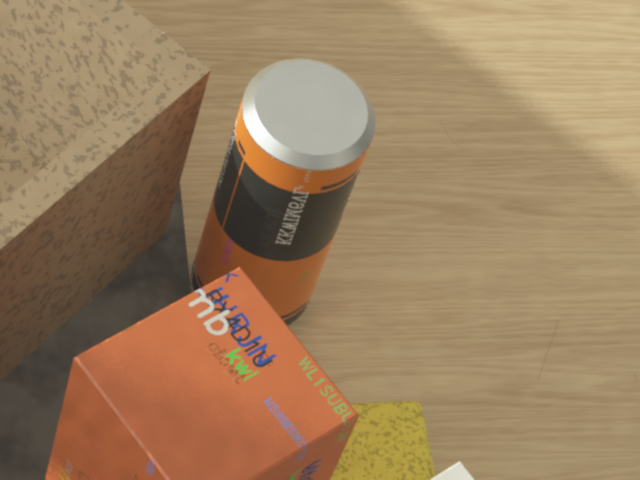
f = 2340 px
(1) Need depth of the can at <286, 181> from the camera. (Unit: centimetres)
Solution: 90.6
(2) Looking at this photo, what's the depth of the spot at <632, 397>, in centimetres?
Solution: 102.9
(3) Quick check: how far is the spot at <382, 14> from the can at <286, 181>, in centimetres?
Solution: 23.2
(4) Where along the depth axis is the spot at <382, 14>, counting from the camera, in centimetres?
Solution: 111.8
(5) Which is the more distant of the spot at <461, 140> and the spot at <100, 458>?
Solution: spot at <461, 140>
